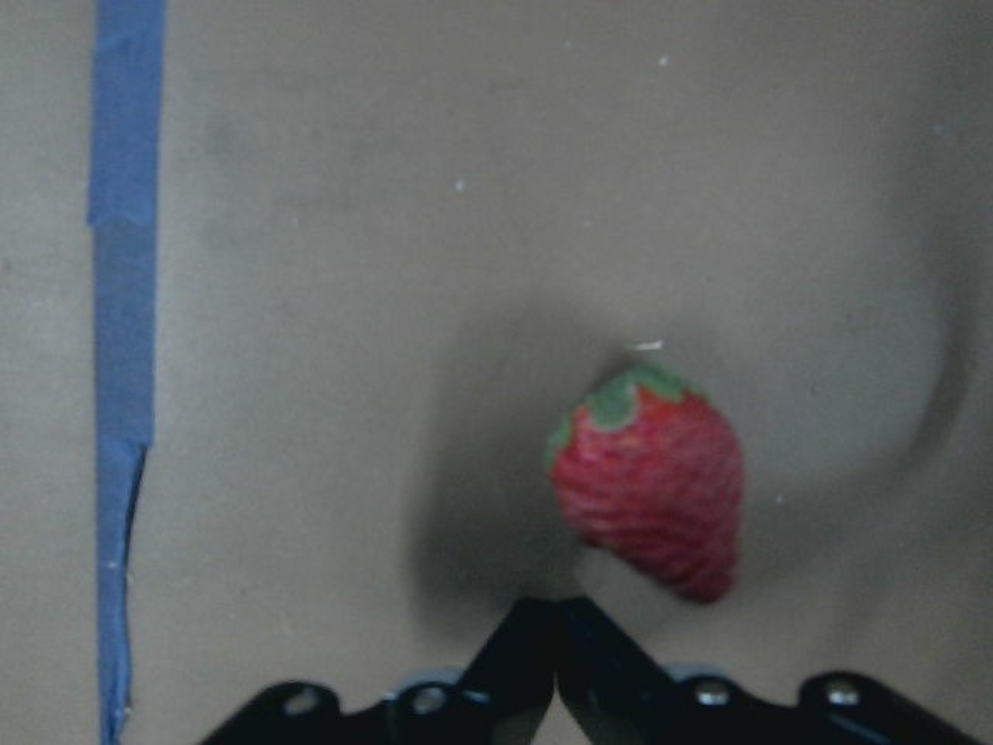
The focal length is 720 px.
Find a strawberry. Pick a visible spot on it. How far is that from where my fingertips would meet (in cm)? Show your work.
Where the fingertips would meet: at (553, 634), depth ≈ 16.0 cm
Strawberry: at (643, 464), depth ≈ 12.5 cm
Forward = object depth − fingertip depth = 12.5 − 16.0 = -3.5 cm
Right of the fingertips ≈ 1.3 cm
Down from the fingertips ≈ -4.2 cm
Total distance = √(forward² + right² + down²) = √((-3.5)² + 1.3² + (-4.2)²) = 5.6 cm
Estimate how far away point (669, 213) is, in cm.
12.2
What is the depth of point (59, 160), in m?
0.114
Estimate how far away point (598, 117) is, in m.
0.116
